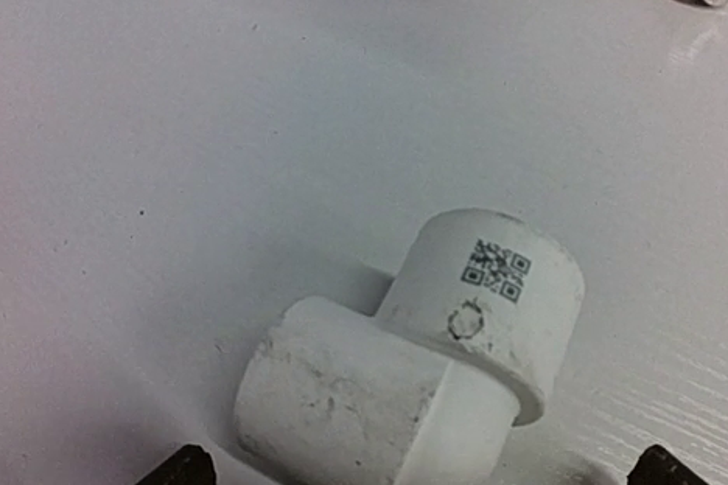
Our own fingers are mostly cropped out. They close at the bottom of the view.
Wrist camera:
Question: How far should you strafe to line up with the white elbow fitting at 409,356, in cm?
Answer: 0.3 left

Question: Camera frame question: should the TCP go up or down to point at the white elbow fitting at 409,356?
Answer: up

